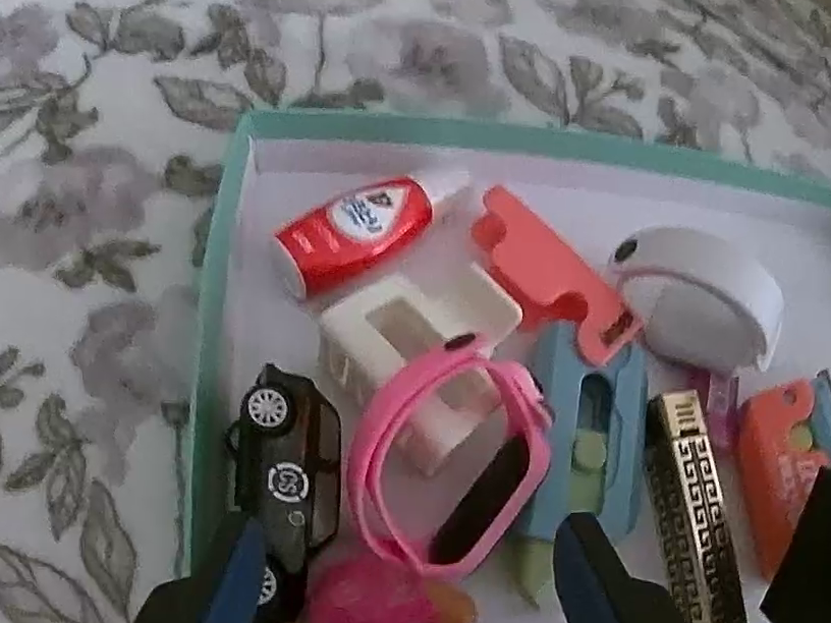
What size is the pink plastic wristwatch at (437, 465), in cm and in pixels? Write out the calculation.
Real span ~ 6.0 cm
Edge pixels: (376, 553), (511, 362)
Span in the image = sqrt((511 - 376)**2 + (553 - 362)**2) = 234 px
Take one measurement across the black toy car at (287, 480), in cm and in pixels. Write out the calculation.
Real span ~ 6.1 cm
Edge pixels: (276, 368), (301, 606)
Span in the image = sqrt((301 - 276)**2 + (606 - 368)**2) = 239 px
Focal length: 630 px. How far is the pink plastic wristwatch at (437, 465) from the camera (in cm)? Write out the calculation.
Depth = focal length * real span / span in the image = 630 * 6.0 / 234 = 16.2 cm
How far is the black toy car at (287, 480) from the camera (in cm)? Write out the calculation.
Depth = focal length * real span / span in the image = 630 * 6.1 / 239 = 16.1 cm
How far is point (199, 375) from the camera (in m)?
0.159
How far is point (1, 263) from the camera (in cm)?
19.4
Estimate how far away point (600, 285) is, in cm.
19.7
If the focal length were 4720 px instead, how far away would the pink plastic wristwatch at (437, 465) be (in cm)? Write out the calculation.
Depth = focal length * real span / span in the image = 4720 * 6.0 / 234 = 121.0 cm
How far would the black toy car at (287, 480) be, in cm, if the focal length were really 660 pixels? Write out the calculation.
Depth = focal length * real span / span in the image = 660 * 6.1 / 239 = 16.8 cm
